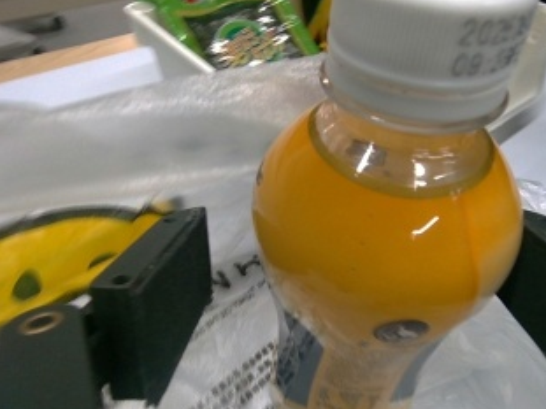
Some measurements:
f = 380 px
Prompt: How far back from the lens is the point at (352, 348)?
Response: approximately 7.5 centimetres

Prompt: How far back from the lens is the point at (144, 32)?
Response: approximately 26.3 centimetres

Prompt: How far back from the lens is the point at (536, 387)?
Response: approximately 16.7 centimetres

